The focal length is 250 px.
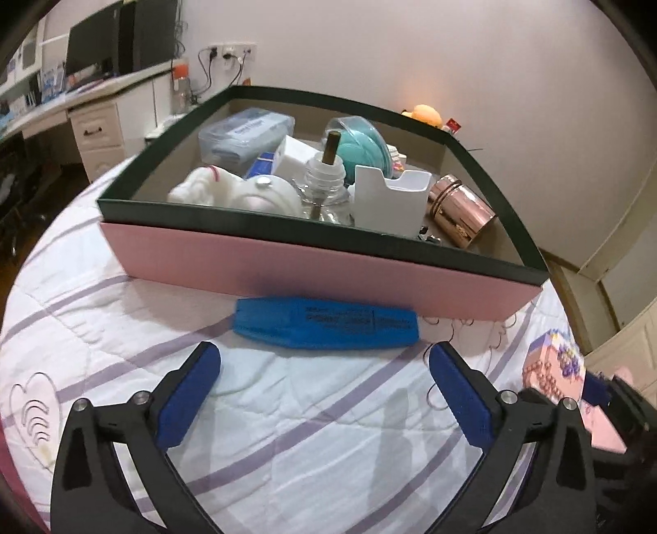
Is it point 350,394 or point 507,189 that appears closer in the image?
point 350,394

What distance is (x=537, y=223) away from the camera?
1.442 metres

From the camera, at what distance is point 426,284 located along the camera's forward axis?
4.71 inches

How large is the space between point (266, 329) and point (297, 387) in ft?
0.106

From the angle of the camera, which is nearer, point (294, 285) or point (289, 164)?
point (294, 285)

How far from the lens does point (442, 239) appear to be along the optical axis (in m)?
0.198

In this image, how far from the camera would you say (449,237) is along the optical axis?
199 millimetres

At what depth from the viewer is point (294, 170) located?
6.56 inches

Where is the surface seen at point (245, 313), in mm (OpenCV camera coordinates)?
(-39, 22, 124)

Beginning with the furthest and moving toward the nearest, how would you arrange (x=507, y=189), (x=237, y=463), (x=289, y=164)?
(x=507, y=189) > (x=289, y=164) > (x=237, y=463)

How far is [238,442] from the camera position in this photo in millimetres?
89

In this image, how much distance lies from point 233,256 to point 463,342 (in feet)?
0.486

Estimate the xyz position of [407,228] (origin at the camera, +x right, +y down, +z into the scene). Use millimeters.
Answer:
(54, -27, 155)

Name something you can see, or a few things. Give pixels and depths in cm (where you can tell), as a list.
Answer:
- flat blue marker-shaped case (326,324): 12.2 cm
- teal round case (359,143): 18.7 cm
- glass refill bottle (326,185)
- pink box (311,263): 11.0 cm

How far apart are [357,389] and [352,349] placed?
0.022 metres

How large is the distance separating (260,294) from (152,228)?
0.064 m

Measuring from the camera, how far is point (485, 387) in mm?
69

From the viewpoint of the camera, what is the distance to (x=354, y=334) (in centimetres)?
12.4
